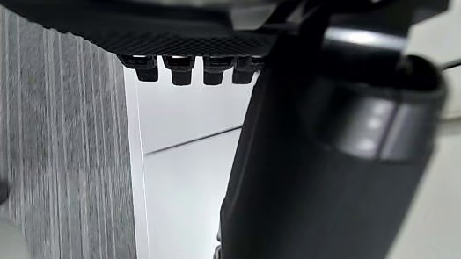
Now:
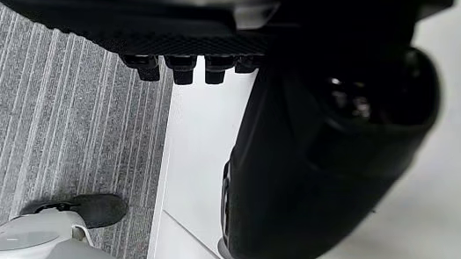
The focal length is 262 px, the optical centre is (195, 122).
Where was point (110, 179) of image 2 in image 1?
[80, 143]
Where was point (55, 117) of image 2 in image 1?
[5, 89]
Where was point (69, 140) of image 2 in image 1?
[27, 110]
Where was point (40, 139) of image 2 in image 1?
out of view
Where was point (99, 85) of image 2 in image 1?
[45, 52]
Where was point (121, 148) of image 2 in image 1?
[85, 112]
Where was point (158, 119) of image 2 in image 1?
[114, 80]
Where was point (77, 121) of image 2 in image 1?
[31, 91]
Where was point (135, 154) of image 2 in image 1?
[99, 116]
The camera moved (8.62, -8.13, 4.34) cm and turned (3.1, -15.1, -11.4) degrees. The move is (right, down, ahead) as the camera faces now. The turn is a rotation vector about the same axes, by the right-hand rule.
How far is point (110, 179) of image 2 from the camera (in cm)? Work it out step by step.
Same point in image 1: (80, 143)
Lens distortion: small
Without the rotation = (80, 143) rotated by (-3.1, 15.1, 11.4) degrees = (152, 140)
Parallax in x = 152 − 110 = 42 px
Pixels from centre = 152 − 195 = -43 px
Depth = (focal length × move right − pixels from centre × move ahead) ÷ parallax = (262 × 8.62 − (-43) × 4.34) ÷ 42 = (2258.44 − (-186.62)) ÷ 42 = 2445.06 ÷ 42 = 58.2 cm
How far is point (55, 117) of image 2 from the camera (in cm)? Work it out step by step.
Same point in image 1: (5, 89)
Lens distortion: small
Without the rotation = (5, 89) rotated by (-3.1, 15.1, 11.4) degrees = (103, 81)
Parallax in x = 103 − 55 = 48 px
Pixels from centre = 103 − 195 = -92 px
Depth = (focal length × move right − pixels from centre × move ahead) ÷ parallax = (262 × 8.62 − (-92) × 4.34) ÷ 48 = (2258.44 − (-399.28)) ÷ 48 = 2657.72 ÷ 48 = 55.4 cm
